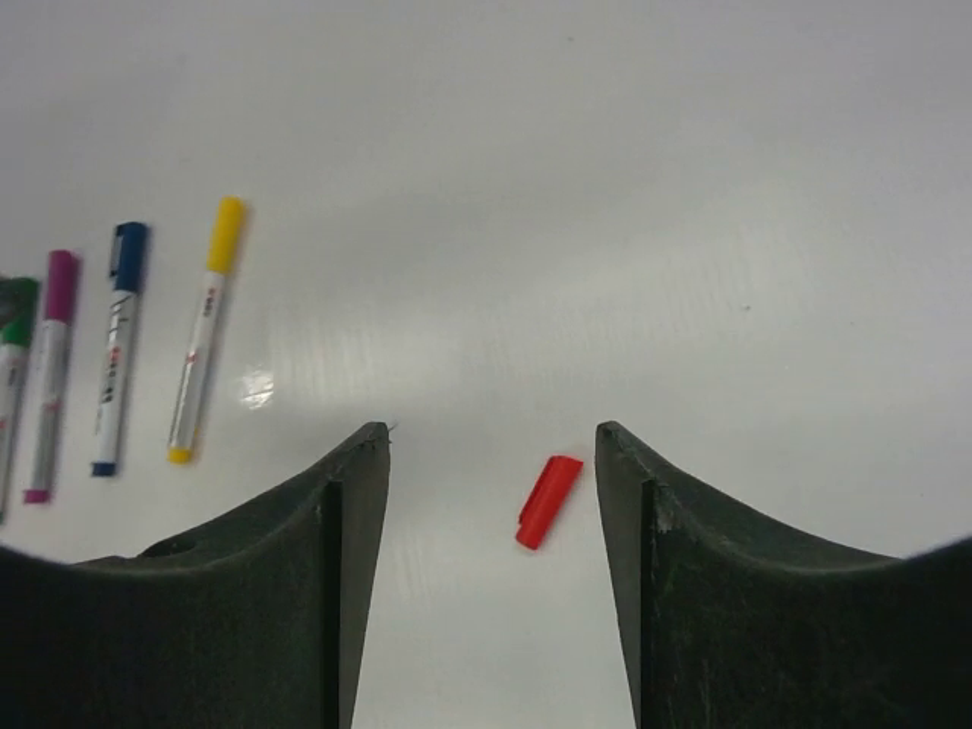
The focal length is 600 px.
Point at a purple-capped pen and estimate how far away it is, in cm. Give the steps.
Pixel: (63, 265)
Opposite edges: (35, 502), (64, 251)
Size in the image = √((64 − 35)² + (502 − 251)²) = 253 px
Actual size ≈ 14.1 cm
Distance = focal length × actual size ÷ size in the image = 600 × 14.1 ÷ 253 = 33.4 cm
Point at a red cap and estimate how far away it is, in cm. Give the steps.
Pixel: (558, 477)
Opposite edges: (522, 543), (568, 457)
Size in the image = √((568 − 522)² + (543 − 457)²) = 98 px
Actual size ≈ 4.0 cm
Distance = focal length × actual size ÷ size in the image = 600 × 4.0 ÷ 98 = 24.5 cm
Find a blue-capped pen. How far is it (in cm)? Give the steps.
Pixel: (129, 246)
Opposite edges: (99, 475), (133, 222)
Size in the image = √((133 − 99)² + (475 − 222)²) = 255 px
Actual size ≈ 13.9 cm
Distance = focal length × actual size ÷ size in the image = 600 × 13.9 ÷ 255 = 32.7 cm
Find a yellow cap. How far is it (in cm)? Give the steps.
Pixel: (231, 216)
Opposite edges: (217, 270), (235, 198)
Size in the image = √((235 − 217)² + (270 − 198)²) = 74 px
Actual size ≈ 4.1 cm
Distance = focal length × actual size ÷ size in the image = 600 × 4.1 ÷ 74 = 33.2 cm
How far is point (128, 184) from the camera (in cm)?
34.7
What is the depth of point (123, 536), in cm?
29.8
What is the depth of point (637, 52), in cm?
28.9
